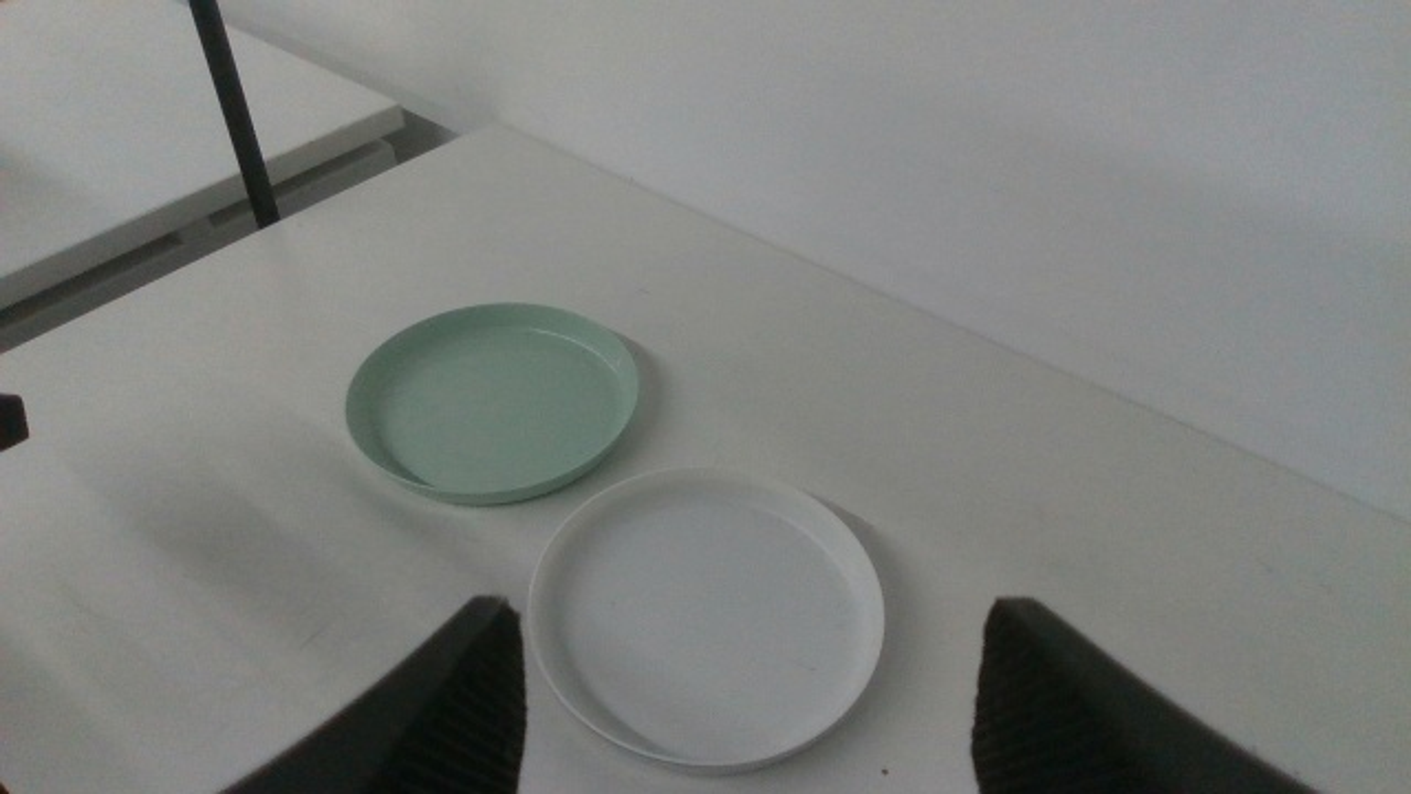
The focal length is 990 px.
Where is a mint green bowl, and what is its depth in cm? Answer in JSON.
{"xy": [492, 395], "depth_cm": 66.4}
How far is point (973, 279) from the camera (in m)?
0.707
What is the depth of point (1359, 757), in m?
0.481
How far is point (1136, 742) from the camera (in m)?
0.083
